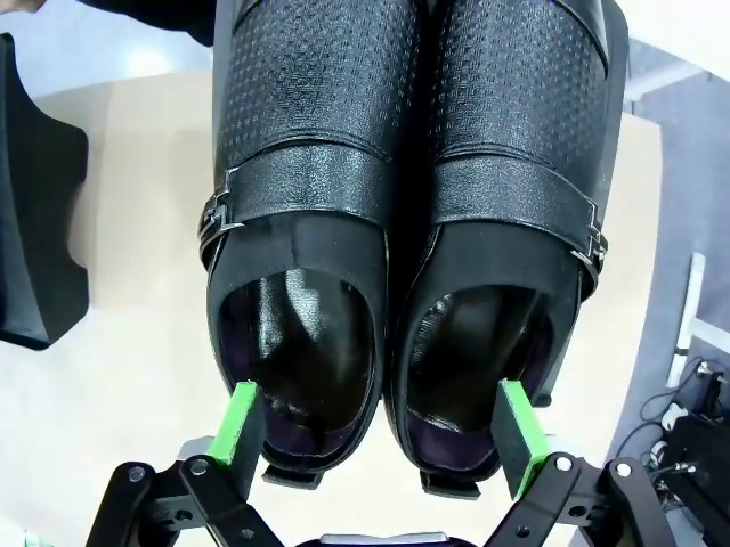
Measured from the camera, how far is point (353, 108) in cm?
13.5

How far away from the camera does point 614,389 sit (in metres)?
0.31

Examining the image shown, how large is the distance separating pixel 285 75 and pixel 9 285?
0.29 m

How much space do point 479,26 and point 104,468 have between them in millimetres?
493

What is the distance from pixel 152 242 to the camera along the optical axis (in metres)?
0.30

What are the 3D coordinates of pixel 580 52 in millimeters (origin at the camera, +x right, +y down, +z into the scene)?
(86, -91, 131)

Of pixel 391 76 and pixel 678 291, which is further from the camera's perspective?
pixel 678 291

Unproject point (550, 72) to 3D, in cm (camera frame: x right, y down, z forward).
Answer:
(6.9, -7.8, 13.0)

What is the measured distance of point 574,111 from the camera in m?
0.13

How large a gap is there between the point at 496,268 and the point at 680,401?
163.7cm

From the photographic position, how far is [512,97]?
0.432ft

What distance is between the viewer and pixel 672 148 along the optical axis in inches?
40.90

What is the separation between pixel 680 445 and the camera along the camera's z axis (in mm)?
1058

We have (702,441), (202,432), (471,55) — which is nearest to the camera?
(471,55)

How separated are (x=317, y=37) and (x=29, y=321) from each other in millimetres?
308

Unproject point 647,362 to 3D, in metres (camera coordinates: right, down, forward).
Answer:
(0.972, 0.284, 1.173)

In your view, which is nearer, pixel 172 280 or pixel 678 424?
pixel 172 280

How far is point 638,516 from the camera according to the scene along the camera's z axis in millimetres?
69

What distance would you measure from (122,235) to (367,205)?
0.27 metres

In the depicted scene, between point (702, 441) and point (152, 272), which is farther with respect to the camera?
point (702, 441)

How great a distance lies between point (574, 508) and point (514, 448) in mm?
29

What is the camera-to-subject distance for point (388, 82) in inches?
5.46

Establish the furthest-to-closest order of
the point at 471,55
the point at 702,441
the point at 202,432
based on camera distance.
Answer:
1. the point at 702,441
2. the point at 202,432
3. the point at 471,55
